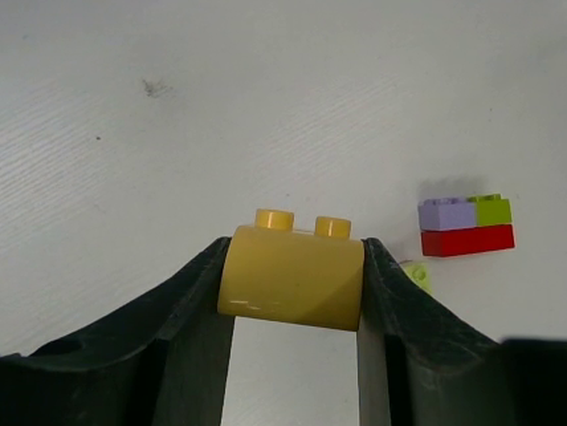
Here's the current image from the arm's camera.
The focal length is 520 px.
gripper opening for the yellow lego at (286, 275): 22 millimetres
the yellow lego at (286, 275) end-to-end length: 32 millimetres
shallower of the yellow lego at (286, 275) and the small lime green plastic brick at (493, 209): The yellow lego
